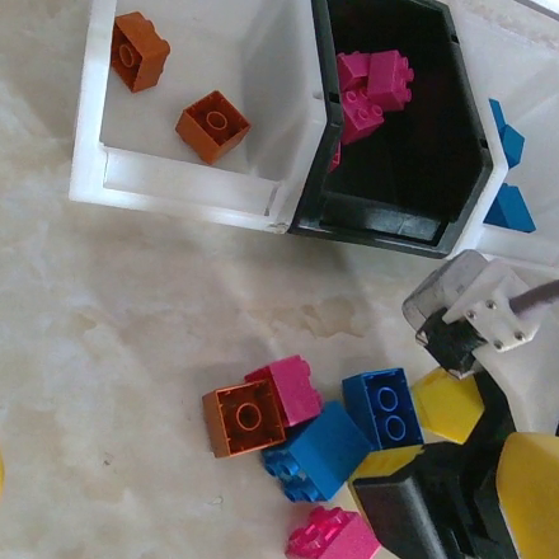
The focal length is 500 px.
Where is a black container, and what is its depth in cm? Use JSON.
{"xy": [404, 187], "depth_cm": 36.7}
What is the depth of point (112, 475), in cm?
23.0
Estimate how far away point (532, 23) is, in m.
0.591
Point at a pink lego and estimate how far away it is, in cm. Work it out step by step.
Pixel: (337, 543)
Opposite edges: (289, 540), (376, 540)
Size in pixels = 376 - 289 = 87 px
Real size: about 4.2 cm
Depth = focal length * real size / size in pixels = 500 * 4.2 / 87 = 24.1 cm
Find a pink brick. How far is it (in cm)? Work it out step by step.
Pixel: (390, 73)
Opposite edges: (390, 51), (390, 111)
Size in pixels = 111 - 51 = 60 px
Real size: about 4.1 cm
Depth = focal length * real size / size in pixels = 500 * 4.1 / 60 = 34.2 cm
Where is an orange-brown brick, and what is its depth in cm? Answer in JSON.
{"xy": [140, 52], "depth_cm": 28.9}
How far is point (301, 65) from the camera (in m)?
0.275
